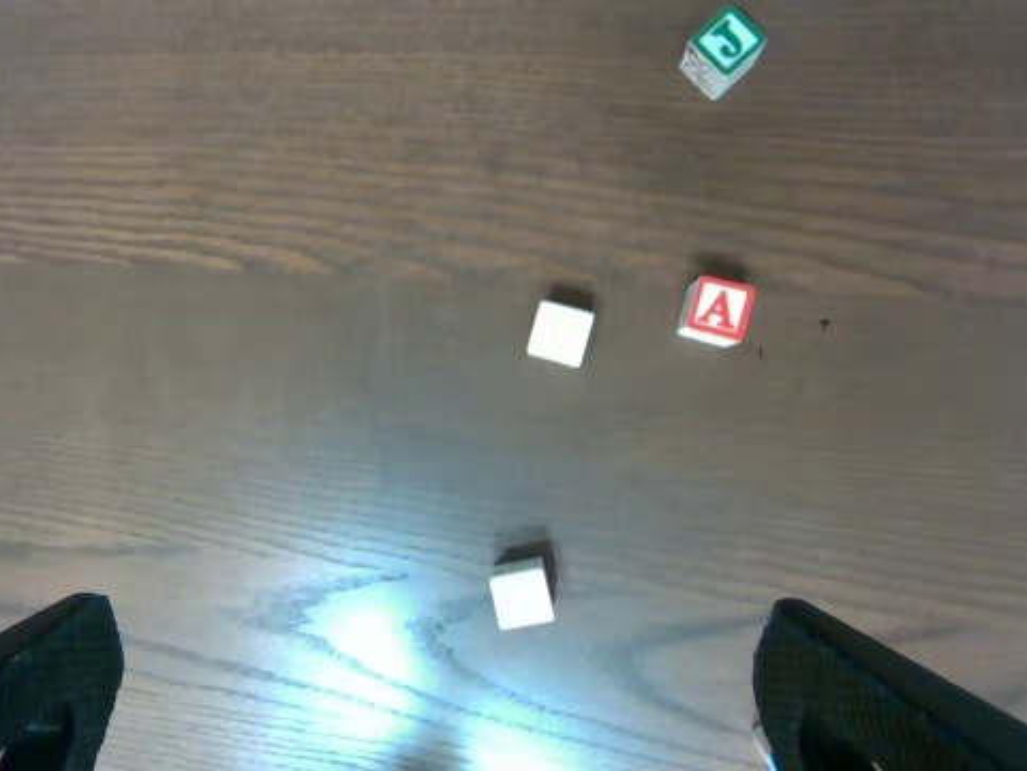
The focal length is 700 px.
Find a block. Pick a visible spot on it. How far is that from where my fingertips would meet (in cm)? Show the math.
Where the fingertips would meet: pixel (423, 632), depth ≈ 9.5 cm
Block: pixel (717, 300), depth ≈ 37.0 cm
Ahead = object depth - fingertip depth = 37.0 - 9.5 = 27.5 cm
Right of the fingertips ≈ 15.4 cm
Down from the fingertips ≈ -7.9 cm
Distance = √(ahead² + right² + down²) = √(27.5² + 15.4² + (-7.9)²) = 32.5 cm
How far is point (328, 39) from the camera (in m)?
0.44
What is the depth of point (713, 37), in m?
0.38
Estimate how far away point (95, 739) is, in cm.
9.1
